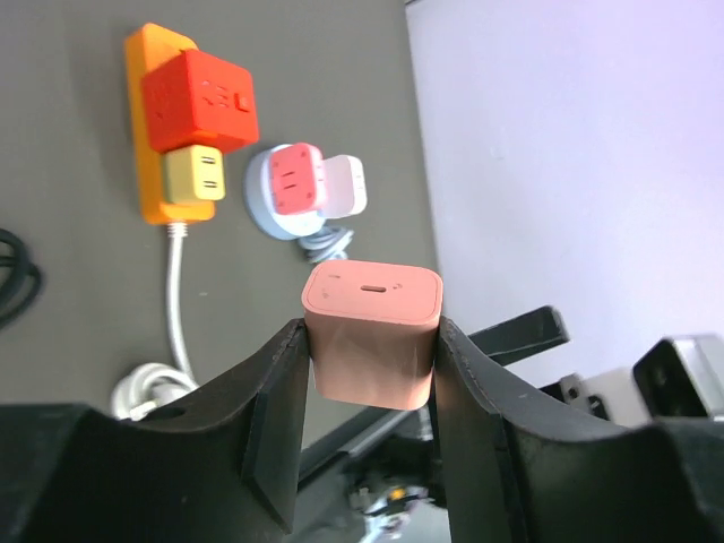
Question: What depth would a depth sensor at the camera report for pixel (600, 192)? Write numbers in words.
Answer: seventy-one centimetres

Question: What depth would a depth sensor at the camera report for pixel (405, 41)? Write numbers in words.
Answer: seventy-nine centimetres

Question: What depth would a depth sensor at the camera report for pixel (675, 270)? Write numbers in words.
Answer: sixty-six centimetres

Question: What depth would a depth sensor at the camera report for pixel (338, 214)? Write numbers in words.
Answer: forty-nine centimetres

Question: What depth would a depth sensor at the camera report for pixel (653, 72)? Write numbers in words.
Answer: sixty-five centimetres

Question: What depth would a depth sensor at the camera report for pixel (431, 304)? Write numbers in words.
Answer: thirteen centimetres

Question: Depth reading at pixel (679, 482)? Write numbers in words.
Answer: three centimetres

